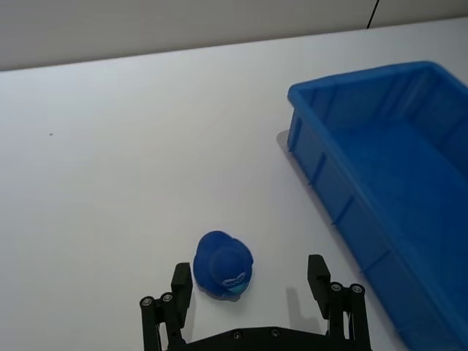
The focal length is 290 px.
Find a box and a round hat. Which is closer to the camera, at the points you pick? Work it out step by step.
Box: pixel (344, 81), depth: about 27.5 cm
Round hat: pixel (223, 263), depth: about 20.2 cm
Comparison: 20.2 < 27.5
Closer to the camera: round hat
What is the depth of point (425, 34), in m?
0.497
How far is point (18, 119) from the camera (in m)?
0.309
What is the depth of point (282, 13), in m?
0.437
